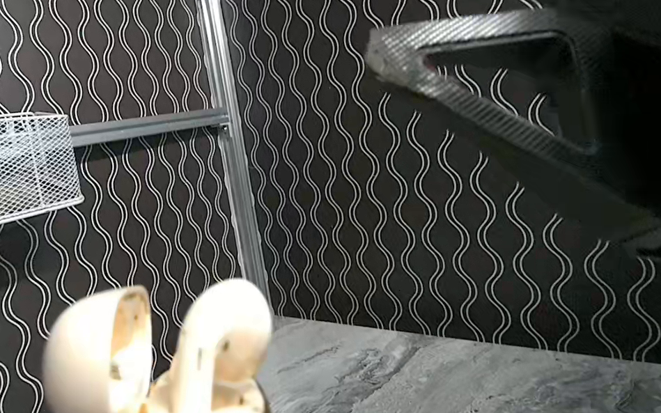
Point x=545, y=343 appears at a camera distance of 31 inches.
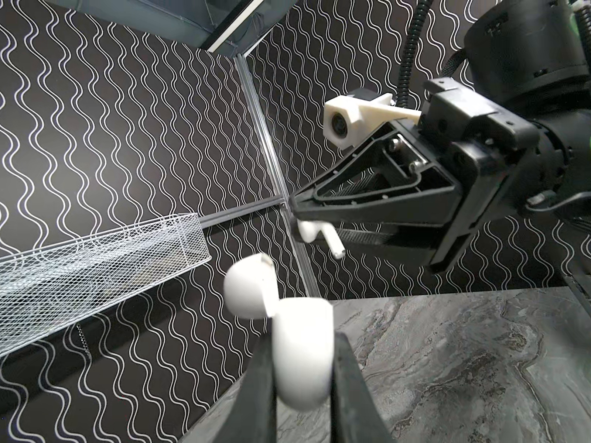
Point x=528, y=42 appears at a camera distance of 5 inches.
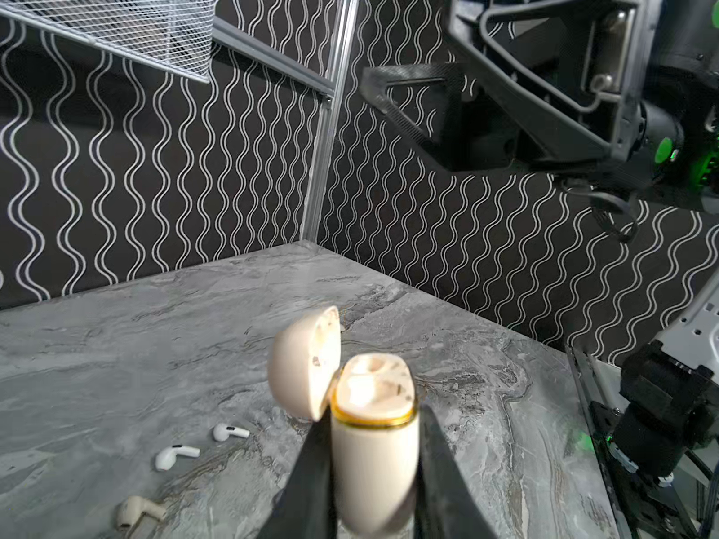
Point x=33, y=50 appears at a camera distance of 15 inches.
